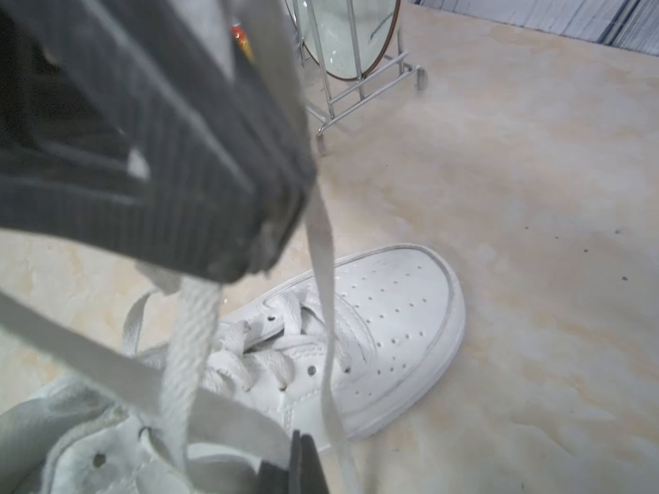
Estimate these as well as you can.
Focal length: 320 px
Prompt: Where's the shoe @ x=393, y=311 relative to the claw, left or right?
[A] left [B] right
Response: B

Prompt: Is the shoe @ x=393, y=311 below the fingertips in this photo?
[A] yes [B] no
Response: B

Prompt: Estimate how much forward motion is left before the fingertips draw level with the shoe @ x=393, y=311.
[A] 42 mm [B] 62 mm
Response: B

